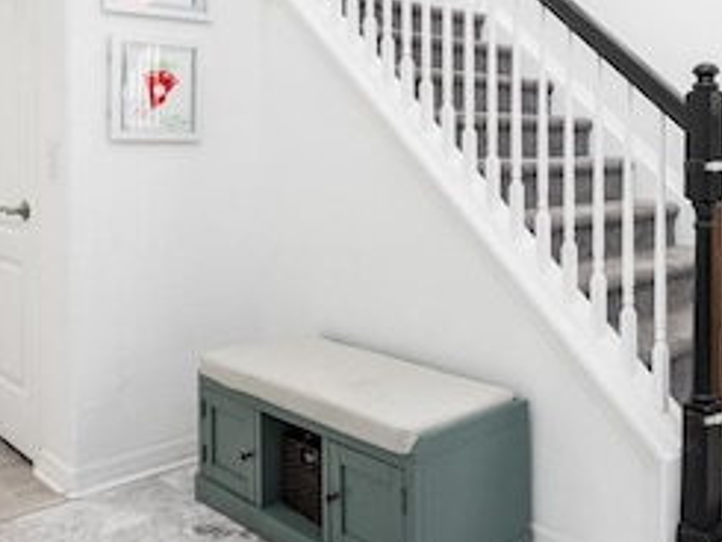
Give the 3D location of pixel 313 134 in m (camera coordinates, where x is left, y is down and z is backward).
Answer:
(0.15, -0.51, -3.11)

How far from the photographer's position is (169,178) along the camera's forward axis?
3.24m

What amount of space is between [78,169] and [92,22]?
499mm

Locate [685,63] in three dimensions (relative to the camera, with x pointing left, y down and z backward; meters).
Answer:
(-1.26, -0.81, -3.01)

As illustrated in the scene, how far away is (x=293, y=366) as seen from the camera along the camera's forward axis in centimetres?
270

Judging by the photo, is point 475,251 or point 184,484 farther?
point 184,484

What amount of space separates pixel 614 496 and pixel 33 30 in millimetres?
2520

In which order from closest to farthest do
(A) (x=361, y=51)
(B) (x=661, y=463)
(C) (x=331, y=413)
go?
(B) (x=661, y=463), (C) (x=331, y=413), (A) (x=361, y=51)

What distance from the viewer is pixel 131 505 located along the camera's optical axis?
3047 millimetres

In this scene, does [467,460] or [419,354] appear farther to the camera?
[419,354]

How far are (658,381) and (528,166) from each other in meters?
1.08

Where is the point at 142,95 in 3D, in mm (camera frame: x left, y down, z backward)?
(734, -634, -3125)

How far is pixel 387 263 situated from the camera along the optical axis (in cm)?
281

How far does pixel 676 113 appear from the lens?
5.95 ft

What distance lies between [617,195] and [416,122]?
969 millimetres

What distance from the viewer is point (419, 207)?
2633 millimetres

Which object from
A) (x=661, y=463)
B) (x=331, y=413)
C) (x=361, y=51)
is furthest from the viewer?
(x=361, y=51)

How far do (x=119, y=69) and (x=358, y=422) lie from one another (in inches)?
62.5

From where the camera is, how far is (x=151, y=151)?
10.5 ft

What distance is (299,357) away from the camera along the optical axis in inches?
110

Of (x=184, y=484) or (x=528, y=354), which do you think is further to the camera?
(x=184, y=484)

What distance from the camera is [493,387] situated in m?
2.36

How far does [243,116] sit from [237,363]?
1.06m
